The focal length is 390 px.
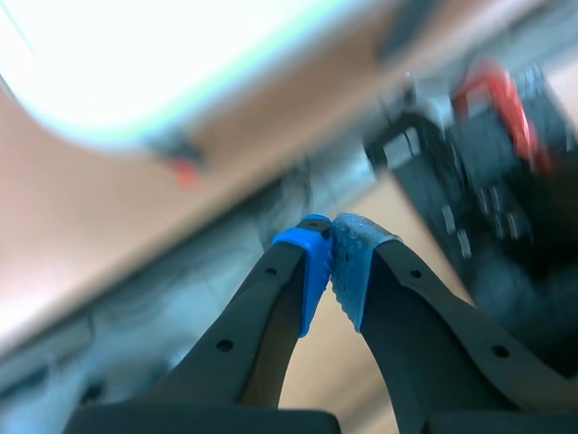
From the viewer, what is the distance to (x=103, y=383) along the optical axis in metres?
1.132

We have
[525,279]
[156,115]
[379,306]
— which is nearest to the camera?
[379,306]

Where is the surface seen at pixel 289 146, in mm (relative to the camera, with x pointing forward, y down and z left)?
(429, -78, -1)

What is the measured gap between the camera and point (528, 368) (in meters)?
0.062

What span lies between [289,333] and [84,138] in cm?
16.5

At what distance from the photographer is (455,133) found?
1.333ft

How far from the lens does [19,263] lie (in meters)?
0.428

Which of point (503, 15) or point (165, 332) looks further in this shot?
point (165, 332)

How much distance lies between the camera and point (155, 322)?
1.125 m

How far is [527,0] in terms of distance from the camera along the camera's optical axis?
0.415m

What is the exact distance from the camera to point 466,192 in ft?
1.294

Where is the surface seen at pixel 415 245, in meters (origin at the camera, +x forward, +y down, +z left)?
(0.413, 0.031, -0.136)

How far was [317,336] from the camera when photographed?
411mm

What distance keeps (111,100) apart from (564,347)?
0.459m

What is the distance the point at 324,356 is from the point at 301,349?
1.01 inches

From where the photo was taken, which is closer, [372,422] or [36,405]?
[372,422]

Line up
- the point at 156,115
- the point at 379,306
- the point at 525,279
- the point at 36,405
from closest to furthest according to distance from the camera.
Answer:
the point at 379,306 < the point at 156,115 < the point at 525,279 < the point at 36,405

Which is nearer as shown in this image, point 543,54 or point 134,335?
point 543,54

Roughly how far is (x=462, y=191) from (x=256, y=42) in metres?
0.283

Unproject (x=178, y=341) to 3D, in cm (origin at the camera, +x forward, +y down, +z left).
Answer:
(112.2, 36.1, 32.2)

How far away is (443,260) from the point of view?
1.352 feet

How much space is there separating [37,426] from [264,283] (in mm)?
1382

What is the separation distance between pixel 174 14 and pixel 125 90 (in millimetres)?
47
